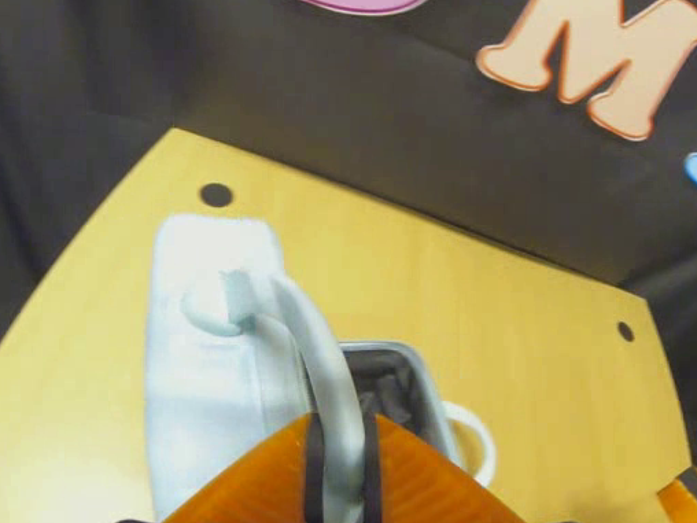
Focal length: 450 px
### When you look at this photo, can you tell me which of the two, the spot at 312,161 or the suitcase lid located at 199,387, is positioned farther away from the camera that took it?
The spot at 312,161 sits farther back.

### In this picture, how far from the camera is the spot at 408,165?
Close to 690 millimeters.

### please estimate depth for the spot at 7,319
Its depth is about 825 millimeters.

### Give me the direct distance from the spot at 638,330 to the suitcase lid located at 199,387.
My estimate is 912 millimeters.

